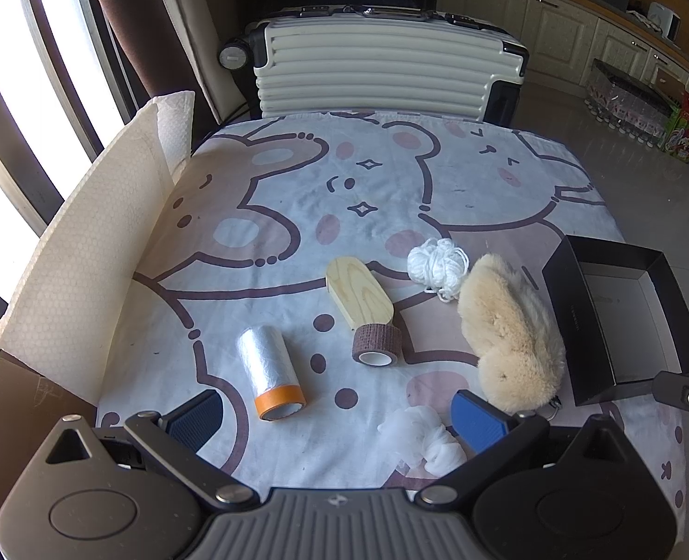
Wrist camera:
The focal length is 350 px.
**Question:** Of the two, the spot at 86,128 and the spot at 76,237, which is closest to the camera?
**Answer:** the spot at 76,237

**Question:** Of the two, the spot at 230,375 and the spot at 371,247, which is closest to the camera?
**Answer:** the spot at 230,375

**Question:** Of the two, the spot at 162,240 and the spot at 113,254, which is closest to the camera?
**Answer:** the spot at 113,254

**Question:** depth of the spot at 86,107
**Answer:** 15.2 inches

